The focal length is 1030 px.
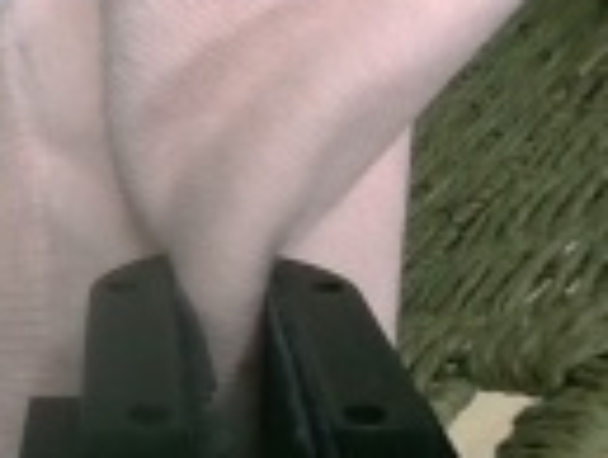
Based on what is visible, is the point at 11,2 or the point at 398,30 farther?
the point at 11,2

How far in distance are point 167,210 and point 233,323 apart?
1.5 cm

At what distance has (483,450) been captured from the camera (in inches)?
11.33

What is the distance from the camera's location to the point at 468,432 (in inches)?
11.29

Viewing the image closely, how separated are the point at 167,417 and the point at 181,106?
0.045 meters

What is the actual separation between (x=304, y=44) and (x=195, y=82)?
1.4 centimetres

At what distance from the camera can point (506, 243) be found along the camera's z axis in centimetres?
24.9

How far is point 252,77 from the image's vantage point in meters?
0.109

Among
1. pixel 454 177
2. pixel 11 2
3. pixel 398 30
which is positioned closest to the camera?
pixel 398 30

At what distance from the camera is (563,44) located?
0.308m

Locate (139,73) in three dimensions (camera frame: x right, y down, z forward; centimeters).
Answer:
(-1.9, -1.8, 11.5)

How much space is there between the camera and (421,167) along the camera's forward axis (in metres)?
0.284

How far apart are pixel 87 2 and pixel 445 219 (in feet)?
0.573

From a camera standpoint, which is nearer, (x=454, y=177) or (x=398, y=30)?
(x=398, y=30)

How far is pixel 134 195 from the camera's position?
12.1cm

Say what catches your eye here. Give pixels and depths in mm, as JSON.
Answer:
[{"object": "pink sock", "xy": [228, 44], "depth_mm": 113}]

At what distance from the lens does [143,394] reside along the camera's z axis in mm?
82

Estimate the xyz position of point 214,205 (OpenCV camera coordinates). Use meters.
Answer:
(-0.010, -0.002, 0.109)
